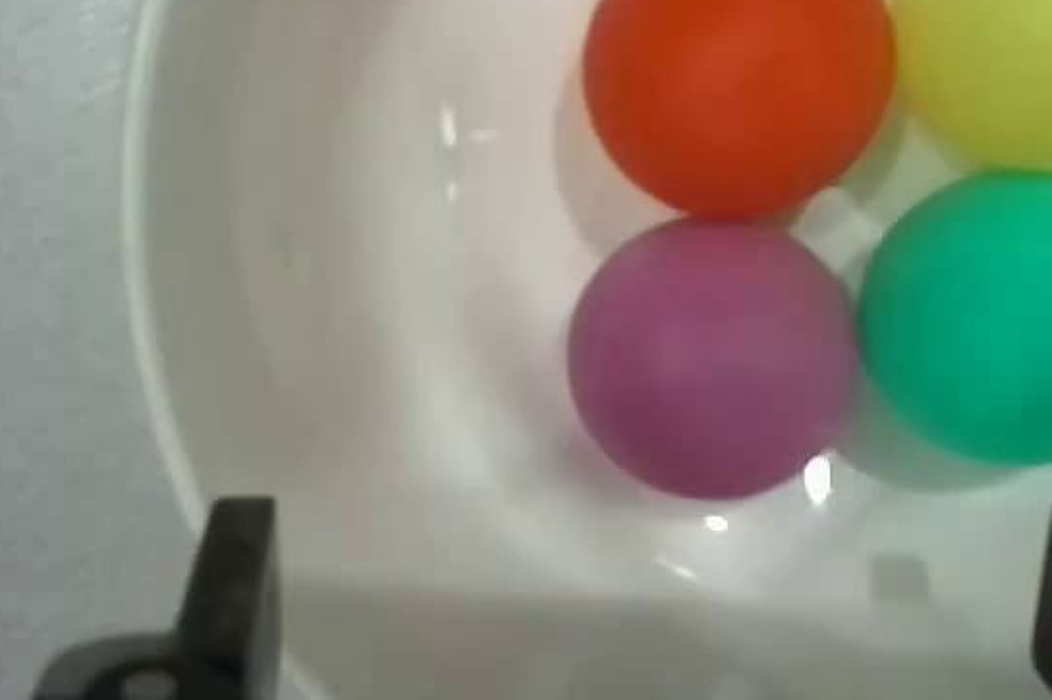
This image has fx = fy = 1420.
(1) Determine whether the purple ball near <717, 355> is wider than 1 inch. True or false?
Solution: True.
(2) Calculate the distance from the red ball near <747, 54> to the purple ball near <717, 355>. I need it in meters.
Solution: It's about 0.038 meters.
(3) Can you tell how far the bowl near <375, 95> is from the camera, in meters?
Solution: It's 0.189 meters away.
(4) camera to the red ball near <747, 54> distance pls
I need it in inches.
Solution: The red ball near <747, 54> sits about 6.8 inches away.
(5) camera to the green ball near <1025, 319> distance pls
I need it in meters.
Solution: Close to 0.177 meters.
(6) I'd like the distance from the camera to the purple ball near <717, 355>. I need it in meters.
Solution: Looks like 0.180 meters.
